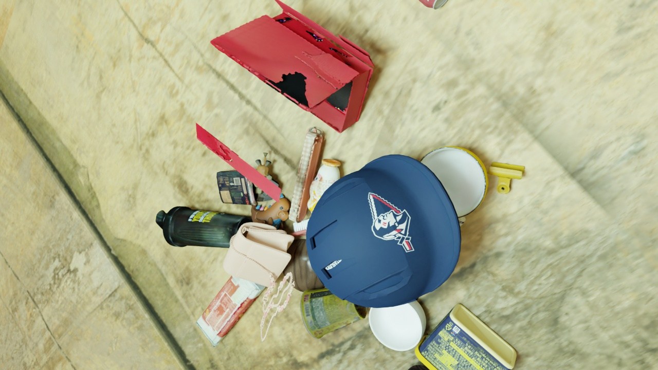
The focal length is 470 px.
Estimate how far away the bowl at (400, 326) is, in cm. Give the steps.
Edges: (369, 325), (426, 325)
True span parallel to the image plane: about 10.6 cm
Apparent span = 426 - 369 = 57 px
Depth = focal length * true span / apparent span = 470 * 10.6 / 57 = 87.4 cm
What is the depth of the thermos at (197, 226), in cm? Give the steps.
Edges: (155, 219), (251, 221)
True span parallel to the image plane: about 21.7 cm
Apparent span = sqrt((251 - 155)^2 + (221 - 219)^2) = 96 px
Depth = focal length * true span / apparent span = 470 * 21.7 / 96 = 106.2 cm
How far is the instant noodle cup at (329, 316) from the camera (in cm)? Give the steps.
Edges: (301, 313), (367, 313)
True span parallel to the image plane: about 13.0 cm
Apparent span = 367 - 301 = 66 px
Depth = focal length * true span / apparent span = 470 * 13.0 / 66 = 92.6 cm
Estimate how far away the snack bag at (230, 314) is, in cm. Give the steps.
Edges: (260, 285), (211, 344)
True span parallel to the image plane: about 17.9 cm
Apparent span = sqrt((260 - 211)^2 + (344 - 285)^2) = 77 px
Depth = focal length * true span / apparent span = 470 * 17.9 / 77 = 109.3 cm
